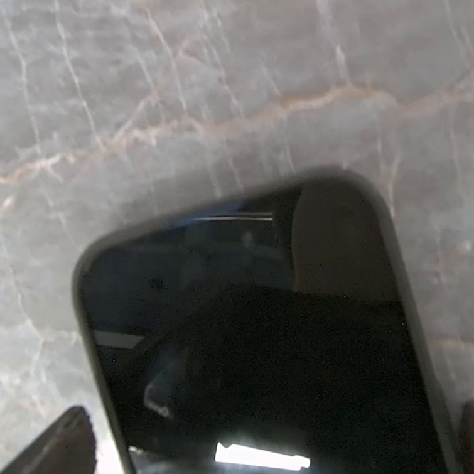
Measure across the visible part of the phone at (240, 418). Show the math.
Actual span ≈ 7.4 cm
Opposite edges: (121, 452), (429, 365)
Span in pixels = √((429 - 121)² + (452 - 365)²) = 320 px
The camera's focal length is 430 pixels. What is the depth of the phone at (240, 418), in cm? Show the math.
Distance from the camera = focal length · actual span / span in pixels = 430 · 7.4 / 320 = 9.9 cm
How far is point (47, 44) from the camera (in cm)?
10.7
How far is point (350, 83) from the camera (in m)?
0.097
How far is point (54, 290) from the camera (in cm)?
11.2
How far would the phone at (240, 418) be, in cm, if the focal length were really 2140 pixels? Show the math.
Distance from the camera = focal length · actual span / span in pixels = 2140 · 7.4 / 320 = 49.5 cm
